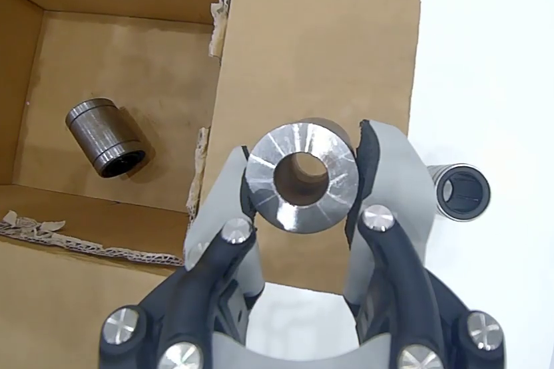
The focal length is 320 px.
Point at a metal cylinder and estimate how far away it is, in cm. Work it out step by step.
Location: (96, 124)
Endpoints: (83, 101), (128, 171)
Size in pixels = √((128 − 83)² + (171 − 101)²) = 83 px
Real size ≈ 8.3 cm
Depth = focal length × real size / size in pixels = 320 × 8.3 / 83 = 32.0 cm
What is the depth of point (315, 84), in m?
0.20
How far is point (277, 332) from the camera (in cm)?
34.5
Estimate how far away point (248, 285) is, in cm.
9.1
